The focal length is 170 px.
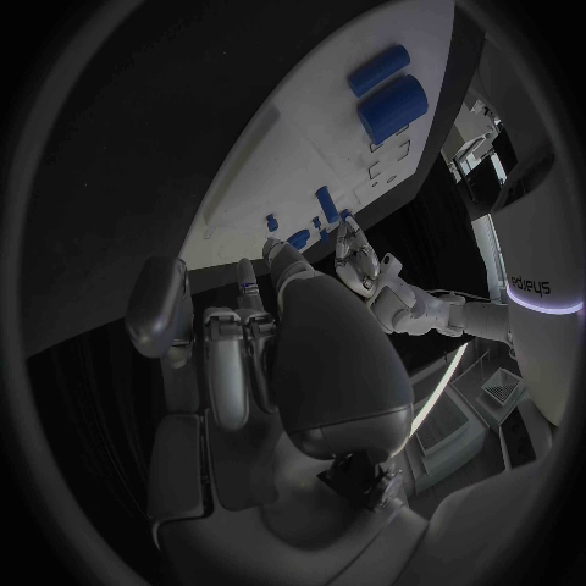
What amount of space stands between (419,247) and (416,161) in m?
1.344

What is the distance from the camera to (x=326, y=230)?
41.8 centimetres

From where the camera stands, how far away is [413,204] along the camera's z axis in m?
1.124

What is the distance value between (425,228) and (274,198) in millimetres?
1597

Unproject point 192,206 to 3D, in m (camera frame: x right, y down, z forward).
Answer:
(-0.095, -0.068, 0.138)

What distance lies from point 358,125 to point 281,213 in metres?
0.123

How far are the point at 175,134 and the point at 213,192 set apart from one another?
5.7 centimetres

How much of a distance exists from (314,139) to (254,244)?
17.7cm

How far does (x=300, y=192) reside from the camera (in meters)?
0.176

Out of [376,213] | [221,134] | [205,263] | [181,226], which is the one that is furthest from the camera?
[376,213]

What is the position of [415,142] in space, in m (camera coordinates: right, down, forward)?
(0.196, -0.186, 0.166)

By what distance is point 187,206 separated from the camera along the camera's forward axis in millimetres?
134

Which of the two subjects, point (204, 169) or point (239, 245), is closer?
point (204, 169)

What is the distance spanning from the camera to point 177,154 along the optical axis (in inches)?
3.40

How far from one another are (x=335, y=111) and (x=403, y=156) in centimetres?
14.5

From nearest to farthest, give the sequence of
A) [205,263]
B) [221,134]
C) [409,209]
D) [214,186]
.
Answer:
1. [221,134]
2. [214,186]
3. [205,263]
4. [409,209]

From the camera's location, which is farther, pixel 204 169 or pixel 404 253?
pixel 404 253

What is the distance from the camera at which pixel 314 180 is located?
167 mm

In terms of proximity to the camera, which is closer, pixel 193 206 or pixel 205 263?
pixel 193 206

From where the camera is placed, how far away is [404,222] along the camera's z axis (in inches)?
49.11

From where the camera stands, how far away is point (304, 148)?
118mm

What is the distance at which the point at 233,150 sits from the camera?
0.106 metres

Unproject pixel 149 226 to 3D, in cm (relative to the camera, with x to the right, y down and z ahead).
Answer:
(-13.6, -5.2, 12.1)
